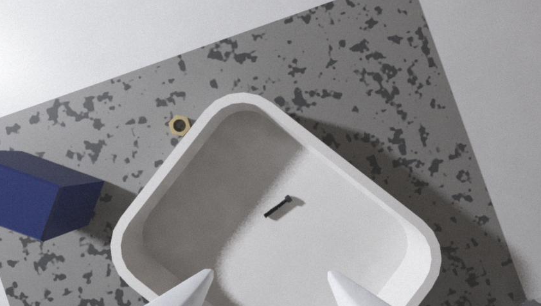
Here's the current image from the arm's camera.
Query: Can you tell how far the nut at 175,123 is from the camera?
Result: 9.4 inches
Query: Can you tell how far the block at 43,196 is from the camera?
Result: 7.5 inches
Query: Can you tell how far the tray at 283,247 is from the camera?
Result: 9.4 inches
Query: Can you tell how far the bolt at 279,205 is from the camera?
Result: 9.2 inches
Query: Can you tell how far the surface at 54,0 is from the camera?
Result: 9.6 inches
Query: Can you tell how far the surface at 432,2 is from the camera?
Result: 9.7 inches
